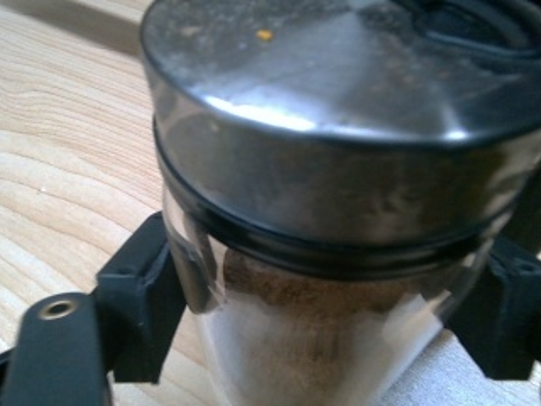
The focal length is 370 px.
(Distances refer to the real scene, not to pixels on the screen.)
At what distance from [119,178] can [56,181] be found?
2.8 centimetres

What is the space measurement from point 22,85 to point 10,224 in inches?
4.38

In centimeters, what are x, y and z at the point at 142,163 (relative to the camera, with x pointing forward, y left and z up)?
(17.7, 6.2, 1.9)

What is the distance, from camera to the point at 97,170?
17.3 centimetres

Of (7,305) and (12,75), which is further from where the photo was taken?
(12,75)

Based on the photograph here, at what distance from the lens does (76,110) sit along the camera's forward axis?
0.203 metres

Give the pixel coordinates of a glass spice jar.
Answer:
(337, 170)

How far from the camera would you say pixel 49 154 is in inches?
7.06

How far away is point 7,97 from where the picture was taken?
20.9 cm

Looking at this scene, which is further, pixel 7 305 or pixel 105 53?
pixel 105 53

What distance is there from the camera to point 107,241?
0.481 feet

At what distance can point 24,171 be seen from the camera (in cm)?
17.1

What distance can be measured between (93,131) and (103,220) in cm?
6.4

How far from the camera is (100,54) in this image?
24.7 cm

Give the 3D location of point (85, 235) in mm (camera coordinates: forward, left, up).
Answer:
(148, 75, -13)

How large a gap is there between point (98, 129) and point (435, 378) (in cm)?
18.9

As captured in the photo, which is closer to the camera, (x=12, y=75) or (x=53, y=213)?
(x=53, y=213)

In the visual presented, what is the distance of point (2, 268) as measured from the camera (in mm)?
137
